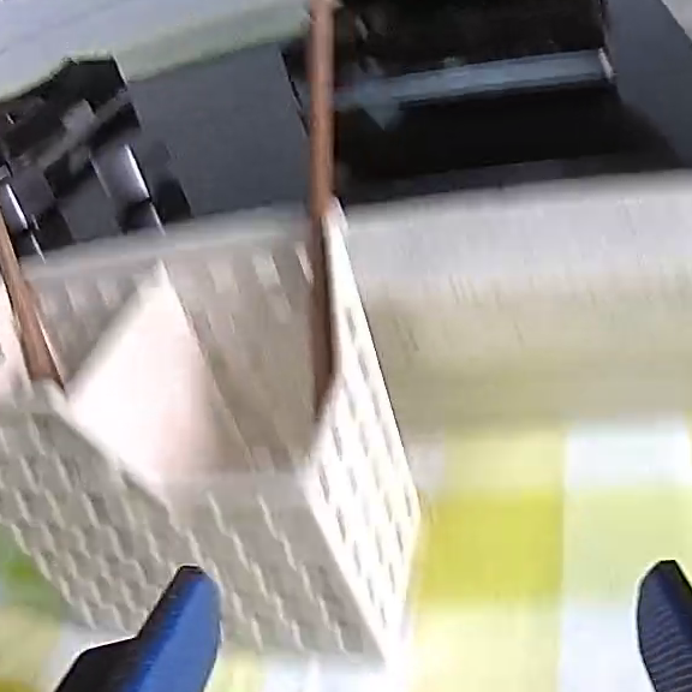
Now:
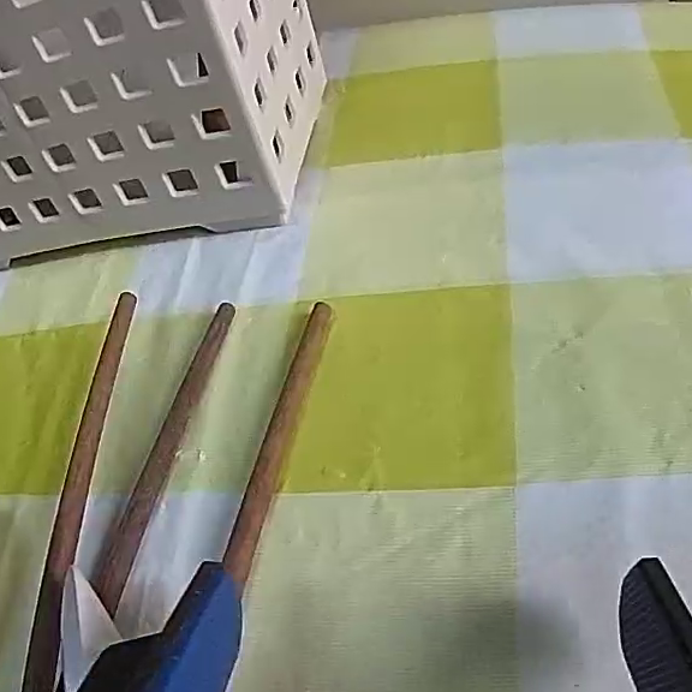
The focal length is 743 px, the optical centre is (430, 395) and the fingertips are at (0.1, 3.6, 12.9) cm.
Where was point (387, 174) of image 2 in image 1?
[469, 620]
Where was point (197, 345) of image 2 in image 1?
out of view
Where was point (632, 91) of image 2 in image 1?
[674, 543]
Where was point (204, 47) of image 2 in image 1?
[331, 577]
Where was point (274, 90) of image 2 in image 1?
[381, 571]
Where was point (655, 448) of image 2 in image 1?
out of view
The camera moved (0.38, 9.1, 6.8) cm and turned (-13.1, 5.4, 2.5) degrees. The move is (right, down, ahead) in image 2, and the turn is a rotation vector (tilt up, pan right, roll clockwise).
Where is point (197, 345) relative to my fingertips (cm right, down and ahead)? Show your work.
Same point in image 1: out of view, so can't triangulate
Depth by eye: about 19.2 cm
Right of the camera: about -6.2 cm
Down from the camera: about -1.3 cm
From the fingertips = (right, down, depth) - fingertips = (-6.2, -1.3, 19.2) - (0.1, 3.6, 12.9) = (-6.3, -4.9, 6.3) cm
If I closed now, would that point be between the fingertips? no
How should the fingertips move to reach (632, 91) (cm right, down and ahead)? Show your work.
Same point in image 1: (674, 543)
Lens distortion: too large to triangulate
Depth by eye: about 22.8 cm
Right of the camera: about 6.8 cm
Down from the camera: about -10.2 cm
From the fingertips = (right, down, depth) - fingertips = (6.8, -10.2, 22.8) - (0.1, 3.6, 12.9) = (6.7, -13.8, 9.9) cm
If I closed now, would that point be between the fingertips? no
